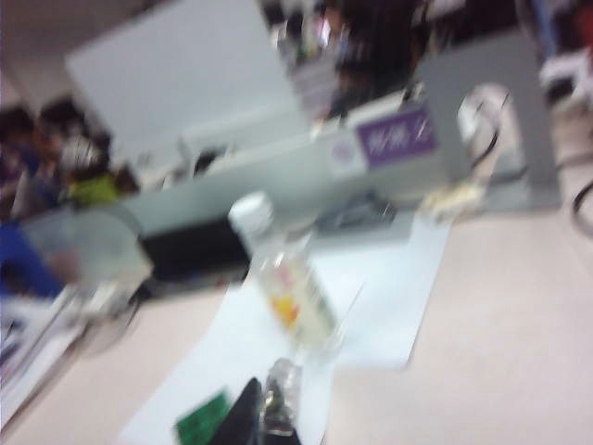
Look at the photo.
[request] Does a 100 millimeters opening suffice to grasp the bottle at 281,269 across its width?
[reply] yes
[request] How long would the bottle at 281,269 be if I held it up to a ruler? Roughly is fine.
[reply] 188 millimeters
